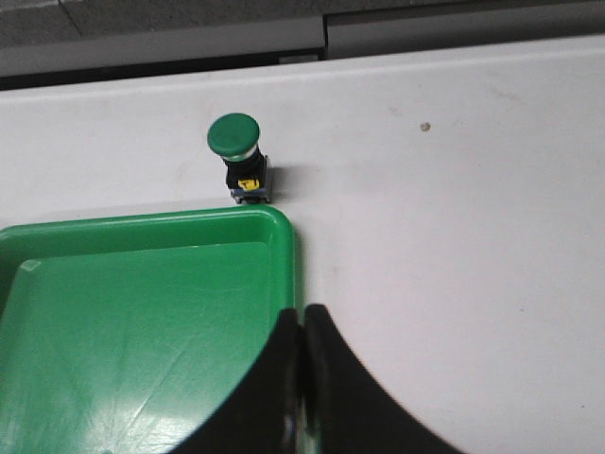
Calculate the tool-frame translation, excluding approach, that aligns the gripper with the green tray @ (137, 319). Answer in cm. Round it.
12 centimetres left, 12 centimetres down
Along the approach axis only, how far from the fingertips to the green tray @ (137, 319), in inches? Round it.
8 inches
